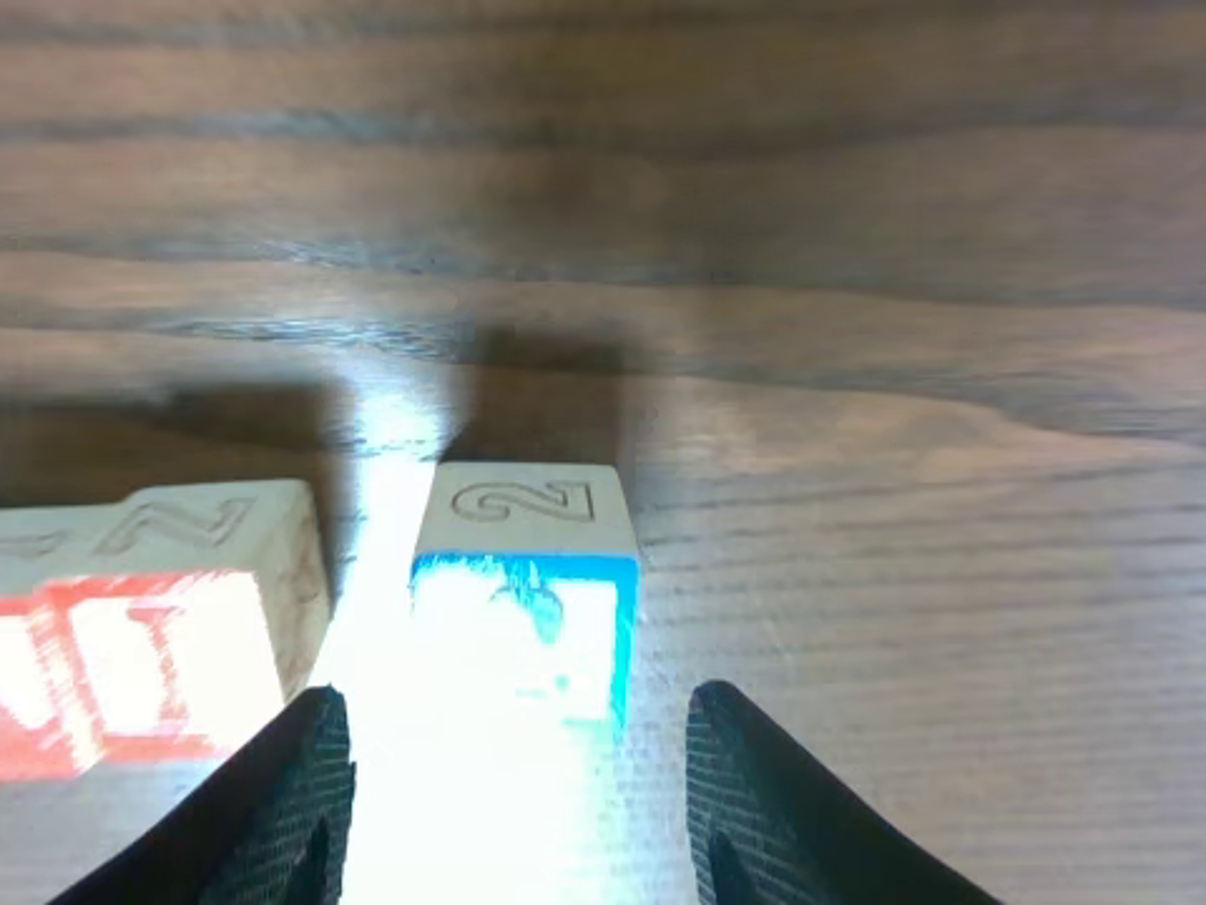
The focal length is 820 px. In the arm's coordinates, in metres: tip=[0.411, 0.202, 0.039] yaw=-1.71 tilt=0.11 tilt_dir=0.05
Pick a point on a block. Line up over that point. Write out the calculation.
Block: pixel (523, 576)
Spot straight below the gripper: (509, 677)
Offset right in the picture ≈ 0.002 m
Offset up in the picture ≈ 0.014 m
Picture right, in the arm's axes = (cos(yaw), sin(yaw)) = (cos(-1.71), sin(-1.71)) = (-0.139, -0.990)
Picture up, in the arm's axes = (-sin(yaw), cos(yaw)) = (0.990, -0.139)
Move = offset right * picture right + offset up * picture up = 0.002 * (-0.139, -0.990) + 0.014 * (0.990, -0.139) = (0.014, -0.004) m
Goal = tip + move = (0.411, 0.202) + (0.014, -0.004) = (0.425, 0.198) m
Distance to move = sqrt(0.014^2 + (-0.004)^2) = 0.015 m
Already lined up (within 0.02 m)? 0.015 < 0.02, so yes
